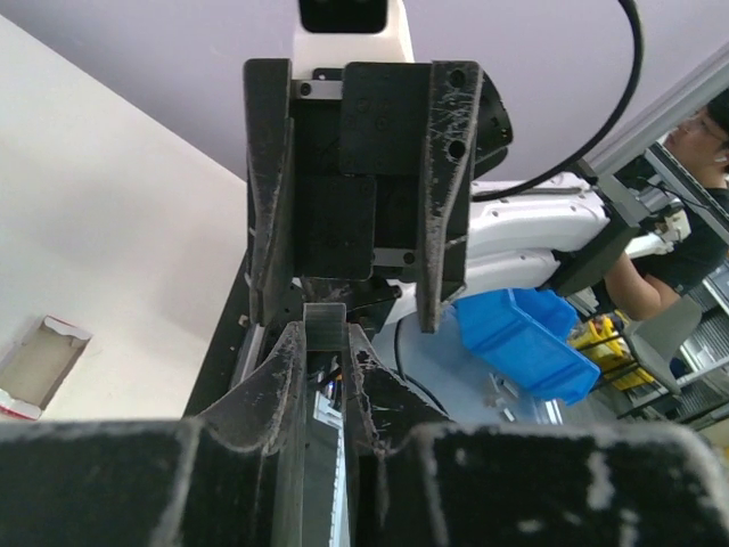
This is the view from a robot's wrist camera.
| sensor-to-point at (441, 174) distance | 19.1 cm. |
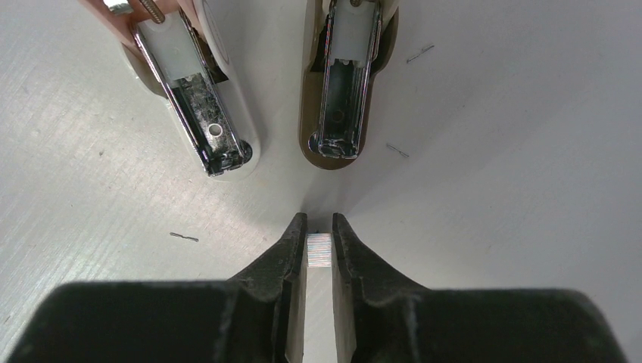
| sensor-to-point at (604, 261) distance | 19.6 cm. |
